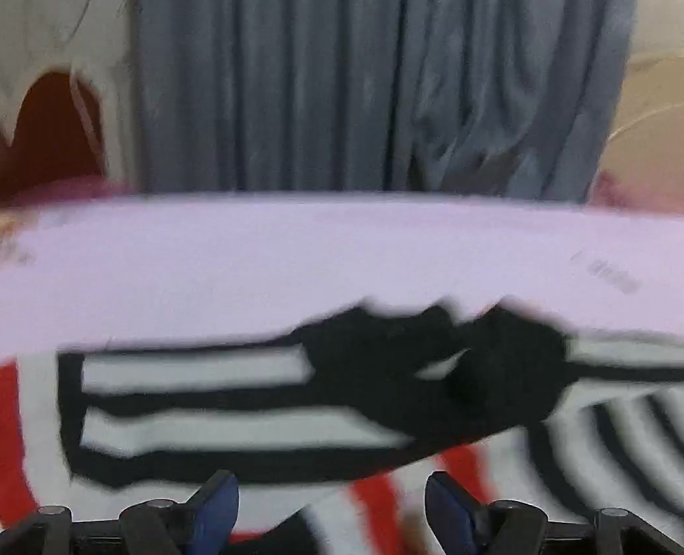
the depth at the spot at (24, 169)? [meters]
1.301 meters.
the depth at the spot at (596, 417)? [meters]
0.190 meters.
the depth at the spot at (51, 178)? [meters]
1.329 meters.
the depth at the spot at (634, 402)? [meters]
0.200 meters.
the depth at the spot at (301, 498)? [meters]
0.154 meters.
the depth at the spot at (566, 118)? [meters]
1.305 meters.
